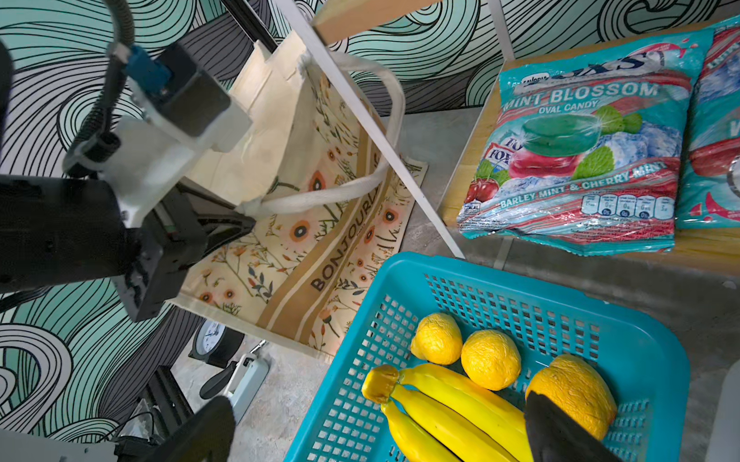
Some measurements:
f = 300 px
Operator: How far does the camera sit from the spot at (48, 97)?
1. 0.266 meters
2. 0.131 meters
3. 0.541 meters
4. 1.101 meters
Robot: 3
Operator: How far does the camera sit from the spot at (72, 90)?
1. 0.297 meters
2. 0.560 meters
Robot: 2
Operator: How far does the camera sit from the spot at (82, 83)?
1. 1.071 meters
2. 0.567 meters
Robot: 2
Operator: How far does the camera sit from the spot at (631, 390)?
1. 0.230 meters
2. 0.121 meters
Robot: 1
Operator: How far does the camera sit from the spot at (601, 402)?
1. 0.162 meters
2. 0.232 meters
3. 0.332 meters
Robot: 2
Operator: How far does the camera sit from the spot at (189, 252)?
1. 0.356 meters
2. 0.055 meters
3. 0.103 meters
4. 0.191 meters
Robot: 4
